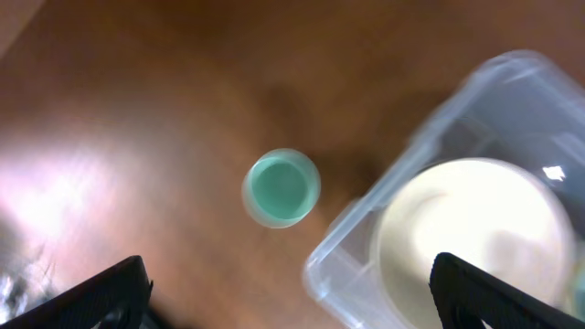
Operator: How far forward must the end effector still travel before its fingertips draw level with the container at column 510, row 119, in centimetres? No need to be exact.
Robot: In the pointing direction, the distance still to close between the jaws and the container at column 510, row 119 is 24cm.
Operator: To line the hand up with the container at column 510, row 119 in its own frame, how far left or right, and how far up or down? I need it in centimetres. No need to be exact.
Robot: To center the container at column 510, row 119 on the tool axis, the gripper moves 23cm to the right and 2cm down.
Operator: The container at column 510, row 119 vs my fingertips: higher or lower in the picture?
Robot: The container at column 510, row 119 is higher in the picture.
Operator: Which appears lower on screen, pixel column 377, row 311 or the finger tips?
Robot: Pixel column 377, row 311 is lower in the image.
